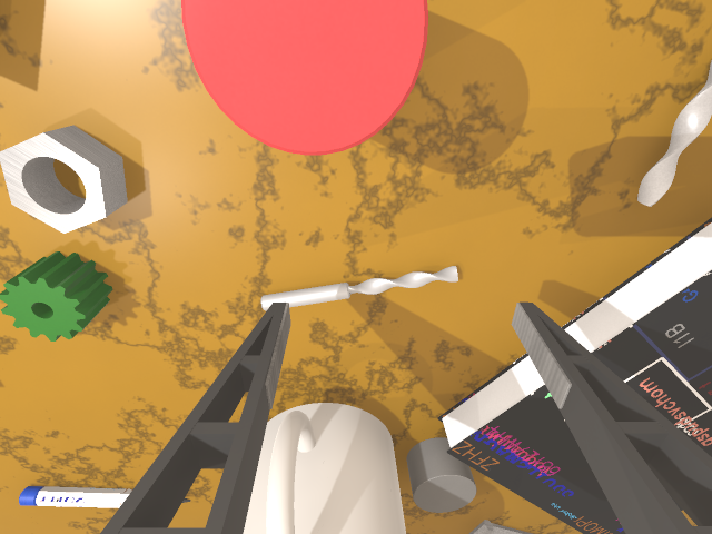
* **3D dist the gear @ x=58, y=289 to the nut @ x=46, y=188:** 0.039 metres
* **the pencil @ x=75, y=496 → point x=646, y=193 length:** 0.353 metres
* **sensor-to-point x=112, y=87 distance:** 0.136 metres
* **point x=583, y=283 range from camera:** 0.185 metres
